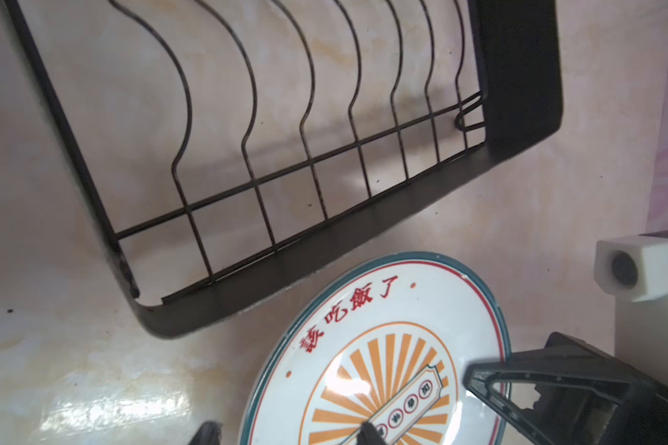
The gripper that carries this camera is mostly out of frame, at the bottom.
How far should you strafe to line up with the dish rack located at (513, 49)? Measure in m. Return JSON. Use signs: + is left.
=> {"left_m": -0.157}
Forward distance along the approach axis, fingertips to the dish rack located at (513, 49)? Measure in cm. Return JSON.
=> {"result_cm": 19.4}
